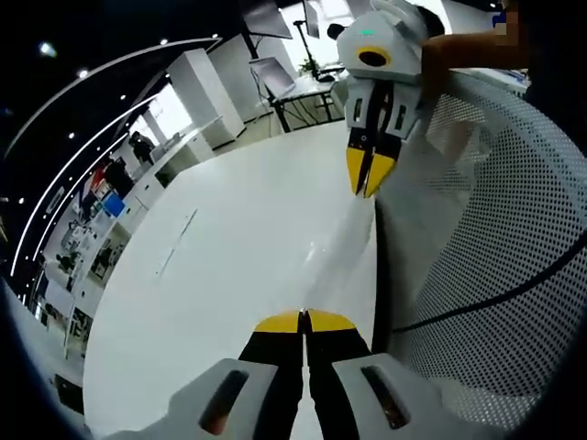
**please estimate depth for pixel (x=271, y=327)**
8.8 cm or so.

